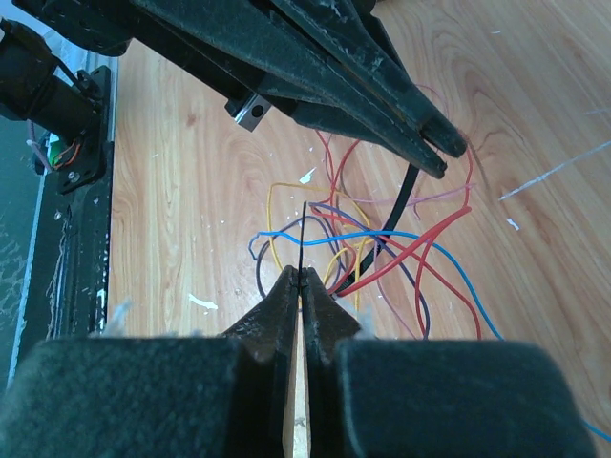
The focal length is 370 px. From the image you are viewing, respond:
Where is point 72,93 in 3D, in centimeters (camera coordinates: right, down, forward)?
(-28.4, -16.4, 45.3)

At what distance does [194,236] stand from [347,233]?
14.9 cm

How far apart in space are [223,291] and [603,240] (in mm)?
264

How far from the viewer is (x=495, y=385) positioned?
31mm

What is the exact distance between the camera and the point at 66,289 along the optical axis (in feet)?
1.30

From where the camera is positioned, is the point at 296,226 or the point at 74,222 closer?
the point at 296,226

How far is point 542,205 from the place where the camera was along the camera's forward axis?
0.23 metres

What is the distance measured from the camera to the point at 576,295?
0.21 meters

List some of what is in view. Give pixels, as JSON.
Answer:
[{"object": "strap", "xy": [393, 213]}]

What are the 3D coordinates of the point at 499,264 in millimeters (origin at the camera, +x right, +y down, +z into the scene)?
(124, 24, 233)

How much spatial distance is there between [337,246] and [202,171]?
0.17 metres

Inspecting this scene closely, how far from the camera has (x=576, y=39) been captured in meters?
0.27

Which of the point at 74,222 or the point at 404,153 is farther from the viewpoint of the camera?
the point at 74,222

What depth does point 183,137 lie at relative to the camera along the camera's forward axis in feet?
1.33

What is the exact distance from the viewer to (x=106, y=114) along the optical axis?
485 millimetres

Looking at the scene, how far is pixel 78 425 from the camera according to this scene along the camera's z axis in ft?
0.10

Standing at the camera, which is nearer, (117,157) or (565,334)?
(565,334)

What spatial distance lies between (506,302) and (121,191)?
0.39 meters
